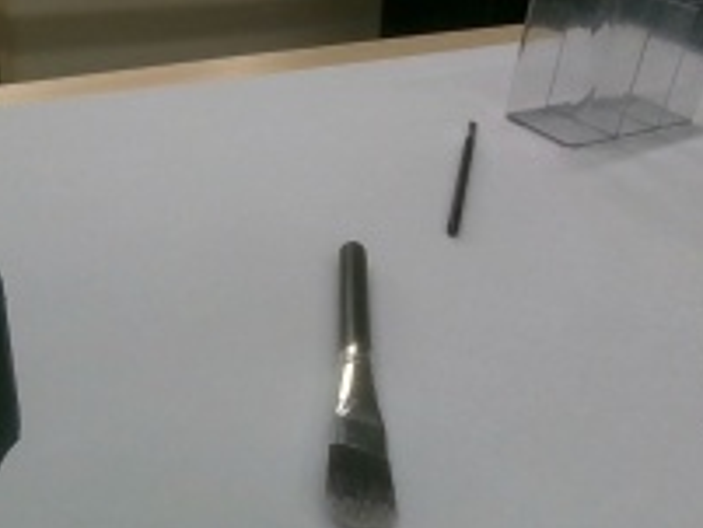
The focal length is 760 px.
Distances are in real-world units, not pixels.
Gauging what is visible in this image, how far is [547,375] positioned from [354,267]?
84 mm

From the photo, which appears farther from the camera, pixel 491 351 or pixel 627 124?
pixel 627 124

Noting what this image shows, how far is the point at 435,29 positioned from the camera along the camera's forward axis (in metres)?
1.46

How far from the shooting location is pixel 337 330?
286mm

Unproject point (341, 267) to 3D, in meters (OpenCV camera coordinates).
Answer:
(-0.005, 0.001, 0.312)

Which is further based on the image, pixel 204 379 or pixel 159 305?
pixel 159 305

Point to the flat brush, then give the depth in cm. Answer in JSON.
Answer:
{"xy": [354, 375], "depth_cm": 25.5}

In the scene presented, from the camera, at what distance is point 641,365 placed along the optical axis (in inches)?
11.53

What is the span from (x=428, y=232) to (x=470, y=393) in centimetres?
11.2

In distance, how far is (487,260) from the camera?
0.34 m

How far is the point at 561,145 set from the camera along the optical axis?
1.551ft

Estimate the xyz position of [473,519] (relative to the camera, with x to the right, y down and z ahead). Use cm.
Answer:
(3.4, 7.2, 22.0)

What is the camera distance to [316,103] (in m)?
0.49

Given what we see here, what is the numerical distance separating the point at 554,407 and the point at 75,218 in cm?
21.5

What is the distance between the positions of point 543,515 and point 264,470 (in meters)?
0.08

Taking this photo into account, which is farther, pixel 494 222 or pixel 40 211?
pixel 494 222

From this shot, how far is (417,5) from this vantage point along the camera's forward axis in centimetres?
147.8

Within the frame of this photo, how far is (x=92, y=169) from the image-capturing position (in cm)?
37.5
